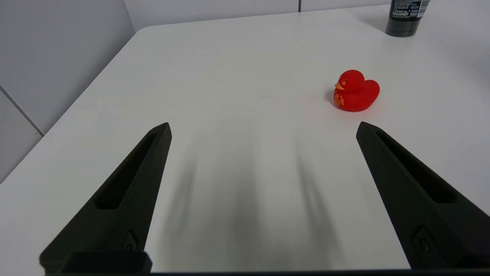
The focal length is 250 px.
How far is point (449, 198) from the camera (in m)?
0.078
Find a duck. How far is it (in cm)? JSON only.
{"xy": [356, 92], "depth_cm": 26.9}
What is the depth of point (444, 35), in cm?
41.2
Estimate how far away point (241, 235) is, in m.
0.188
